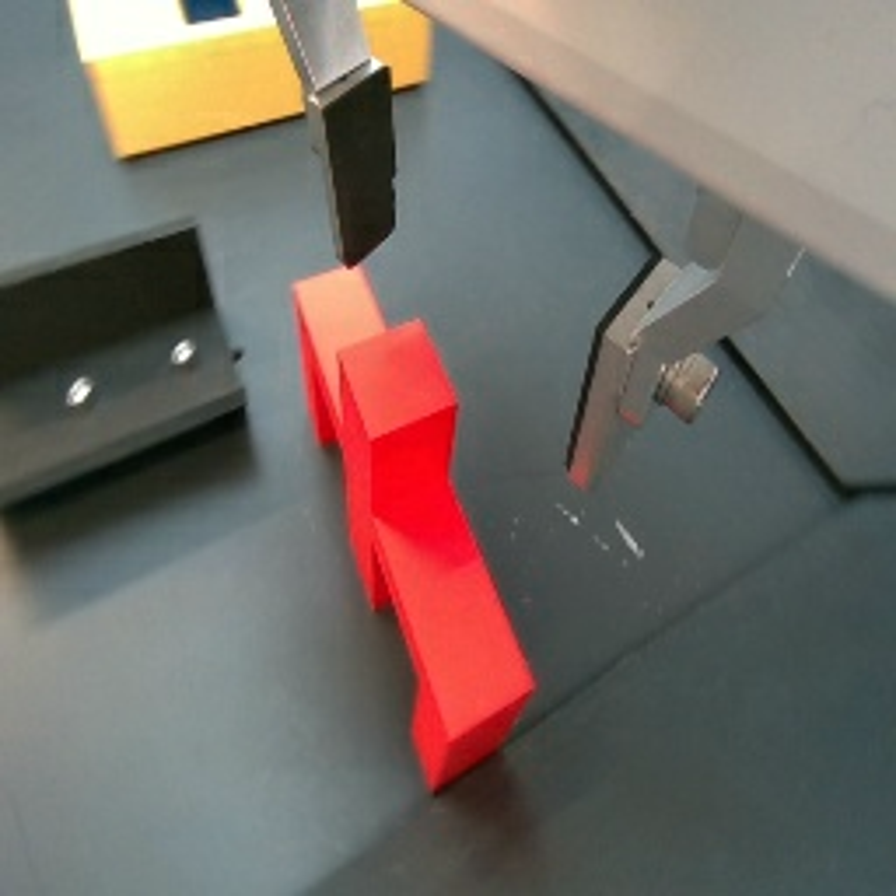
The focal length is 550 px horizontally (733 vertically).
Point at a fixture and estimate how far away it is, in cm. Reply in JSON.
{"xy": [106, 369], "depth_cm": 28.2}
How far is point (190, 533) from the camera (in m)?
0.254
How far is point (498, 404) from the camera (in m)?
0.303
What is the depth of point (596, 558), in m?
0.267
